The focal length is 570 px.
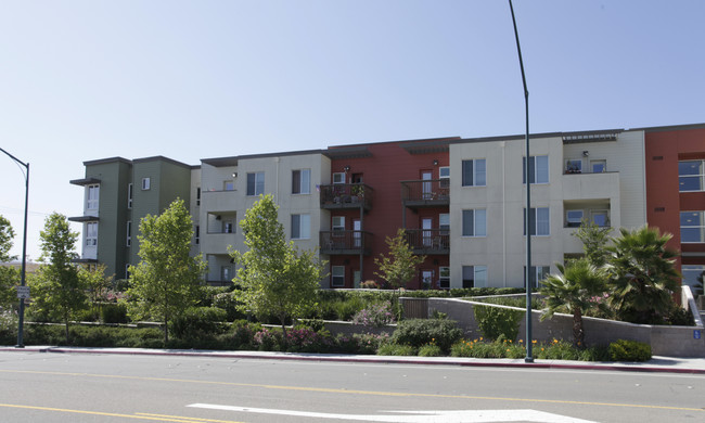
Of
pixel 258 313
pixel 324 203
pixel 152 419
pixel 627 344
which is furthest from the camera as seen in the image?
pixel 324 203

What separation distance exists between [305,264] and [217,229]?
1742 centimetres

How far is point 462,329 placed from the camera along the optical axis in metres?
21.6

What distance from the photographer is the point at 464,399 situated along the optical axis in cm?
1075

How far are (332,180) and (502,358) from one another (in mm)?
19505

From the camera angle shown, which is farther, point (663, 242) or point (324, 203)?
point (324, 203)

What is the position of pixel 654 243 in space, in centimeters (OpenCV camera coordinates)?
(971, 103, 1836)

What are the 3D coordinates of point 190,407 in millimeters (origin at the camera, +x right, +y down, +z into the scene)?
(-2901, 3502, 10219)

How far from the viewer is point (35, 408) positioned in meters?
10.4

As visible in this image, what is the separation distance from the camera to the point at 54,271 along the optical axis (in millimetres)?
25797

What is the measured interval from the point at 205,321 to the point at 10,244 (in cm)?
1149

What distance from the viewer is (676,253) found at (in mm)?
18578

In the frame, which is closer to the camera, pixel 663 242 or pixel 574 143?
pixel 663 242

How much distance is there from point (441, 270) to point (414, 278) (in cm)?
158

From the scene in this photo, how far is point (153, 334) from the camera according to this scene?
2500cm

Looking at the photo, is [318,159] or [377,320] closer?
[377,320]

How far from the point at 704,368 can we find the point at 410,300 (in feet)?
36.0

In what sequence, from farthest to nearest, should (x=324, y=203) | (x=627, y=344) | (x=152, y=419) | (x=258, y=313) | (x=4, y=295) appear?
(x=324, y=203) → (x=4, y=295) → (x=258, y=313) → (x=627, y=344) → (x=152, y=419)

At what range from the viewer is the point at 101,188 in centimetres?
4200

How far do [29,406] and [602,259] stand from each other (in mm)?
17643

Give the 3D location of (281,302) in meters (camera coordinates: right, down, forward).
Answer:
(-2.67, 3.40, 21.45)

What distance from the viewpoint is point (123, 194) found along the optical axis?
41531 mm

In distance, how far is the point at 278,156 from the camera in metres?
34.8
